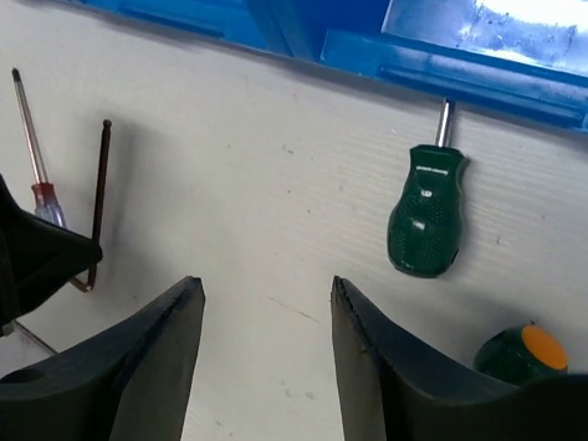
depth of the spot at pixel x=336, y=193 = 269 mm.
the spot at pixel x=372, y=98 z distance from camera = 251 mm.
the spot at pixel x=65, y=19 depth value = 361 mm.
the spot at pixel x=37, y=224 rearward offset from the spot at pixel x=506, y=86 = 131 mm.
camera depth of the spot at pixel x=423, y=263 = 218 mm.
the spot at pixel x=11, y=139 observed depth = 422 mm.
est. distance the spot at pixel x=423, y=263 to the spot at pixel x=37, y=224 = 234 mm.
